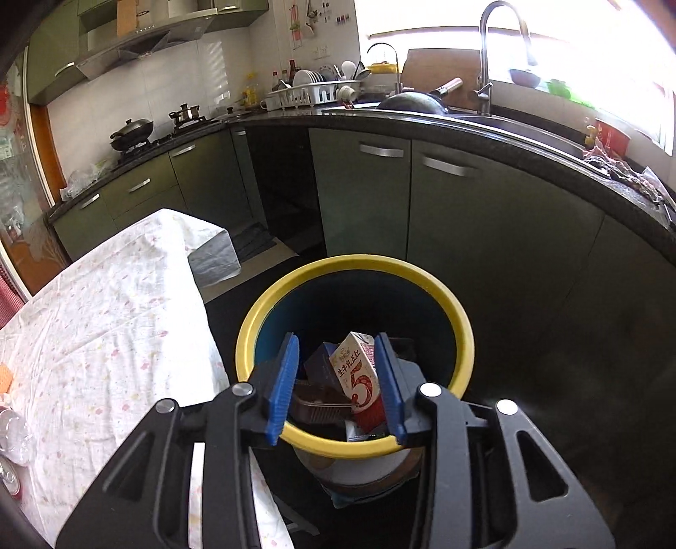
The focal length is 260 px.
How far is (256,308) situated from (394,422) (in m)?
0.227

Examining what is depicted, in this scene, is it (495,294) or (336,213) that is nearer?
(495,294)

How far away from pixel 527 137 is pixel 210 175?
5.154 feet

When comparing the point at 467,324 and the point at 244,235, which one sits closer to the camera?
the point at 467,324

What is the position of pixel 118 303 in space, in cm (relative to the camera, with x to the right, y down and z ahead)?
(-26.8, 3.2, 23.5)

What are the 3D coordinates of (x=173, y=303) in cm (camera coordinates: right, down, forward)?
(-16.6, 2.7, 22.9)

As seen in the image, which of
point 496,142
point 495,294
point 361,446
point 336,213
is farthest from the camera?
point 336,213

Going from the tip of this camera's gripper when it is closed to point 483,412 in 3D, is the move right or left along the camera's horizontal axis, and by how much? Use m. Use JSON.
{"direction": "right", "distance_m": 0.050}

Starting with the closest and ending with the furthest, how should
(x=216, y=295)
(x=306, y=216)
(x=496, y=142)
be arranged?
1. (x=496, y=142)
2. (x=306, y=216)
3. (x=216, y=295)

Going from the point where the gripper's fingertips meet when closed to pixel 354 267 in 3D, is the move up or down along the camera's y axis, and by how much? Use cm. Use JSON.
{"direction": "up", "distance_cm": 4.8}

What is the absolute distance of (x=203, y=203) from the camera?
4.643 feet

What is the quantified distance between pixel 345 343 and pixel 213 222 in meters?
1.529

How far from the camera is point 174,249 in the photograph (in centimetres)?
30.9

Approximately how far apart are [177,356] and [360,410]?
190 millimetres

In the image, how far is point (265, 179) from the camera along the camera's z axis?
118.9cm

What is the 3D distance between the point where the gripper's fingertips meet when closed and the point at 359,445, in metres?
0.094

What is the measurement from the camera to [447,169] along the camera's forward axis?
41.8 centimetres

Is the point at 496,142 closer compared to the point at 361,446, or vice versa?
the point at 361,446

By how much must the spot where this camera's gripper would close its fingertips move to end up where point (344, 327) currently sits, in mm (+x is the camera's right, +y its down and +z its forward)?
(12, 34, 231)

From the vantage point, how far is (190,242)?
17.05 inches

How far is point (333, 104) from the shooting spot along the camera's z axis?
93.8 centimetres

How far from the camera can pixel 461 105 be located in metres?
0.673

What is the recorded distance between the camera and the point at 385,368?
96mm

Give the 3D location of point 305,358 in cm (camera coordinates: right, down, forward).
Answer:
(-4.2, 11.5, 35.3)

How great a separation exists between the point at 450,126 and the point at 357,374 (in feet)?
1.481

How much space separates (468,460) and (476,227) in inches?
19.34

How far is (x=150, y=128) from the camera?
111.3 cm
